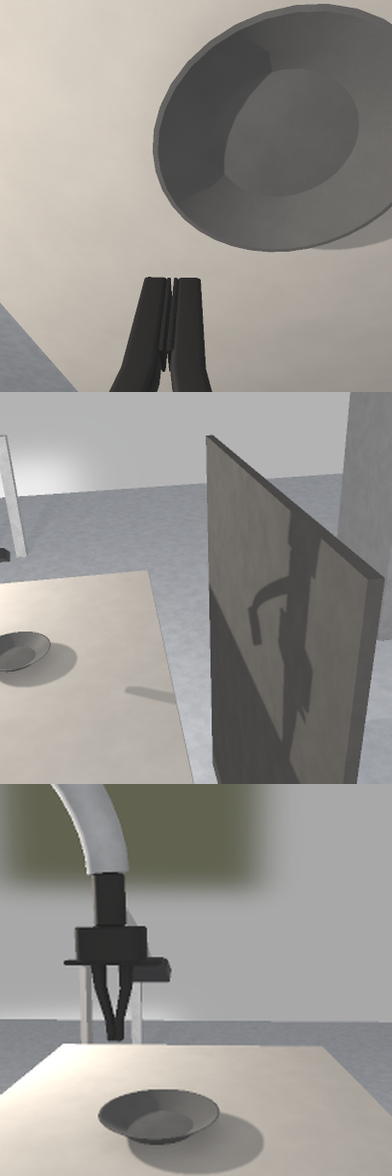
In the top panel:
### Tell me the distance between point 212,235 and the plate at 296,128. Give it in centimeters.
It comes to 8.9 centimeters.

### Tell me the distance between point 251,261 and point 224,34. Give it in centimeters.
It comes to 18.8 centimeters.

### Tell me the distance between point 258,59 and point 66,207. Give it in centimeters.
It comes to 16.8 centimeters.

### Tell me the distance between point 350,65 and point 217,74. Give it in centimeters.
It comes to 7.0 centimeters.

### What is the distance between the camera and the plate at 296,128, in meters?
About 0.201 meters from the camera.

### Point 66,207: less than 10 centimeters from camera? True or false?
False

